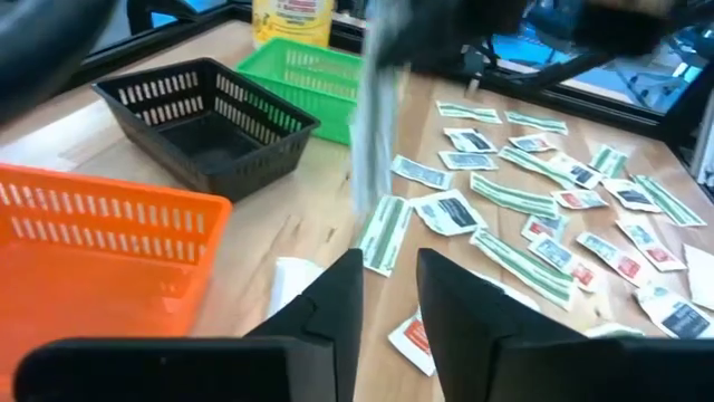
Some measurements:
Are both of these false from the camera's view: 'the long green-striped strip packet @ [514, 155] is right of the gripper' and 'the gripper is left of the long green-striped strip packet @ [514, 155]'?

no

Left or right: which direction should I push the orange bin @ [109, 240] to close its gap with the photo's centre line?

right

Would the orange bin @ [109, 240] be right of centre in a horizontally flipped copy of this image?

yes

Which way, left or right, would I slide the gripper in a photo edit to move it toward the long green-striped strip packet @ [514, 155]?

right

